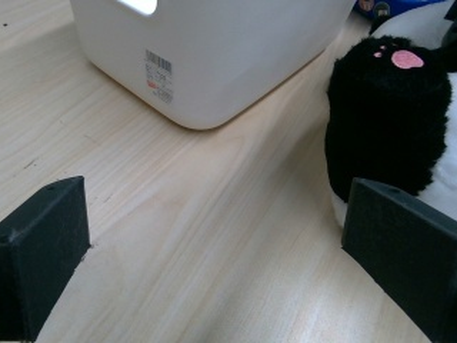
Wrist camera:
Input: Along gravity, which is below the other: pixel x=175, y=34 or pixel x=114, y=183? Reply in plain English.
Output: Of pixel x=175, y=34 and pixel x=114, y=183, pixel x=114, y=183 is lower.
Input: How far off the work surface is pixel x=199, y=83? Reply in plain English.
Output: Relative to the work surface, the height of pixel x=199, y=83 is 5.3 centimetres.
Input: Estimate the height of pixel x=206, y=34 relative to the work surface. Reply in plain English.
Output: Measured up from the work surface, pixel x=206, y=34 is at 8.7 centimetres.
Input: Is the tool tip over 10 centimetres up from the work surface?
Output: No.
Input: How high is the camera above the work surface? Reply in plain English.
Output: The lens's height over the work surface is 17.9 centimetres.
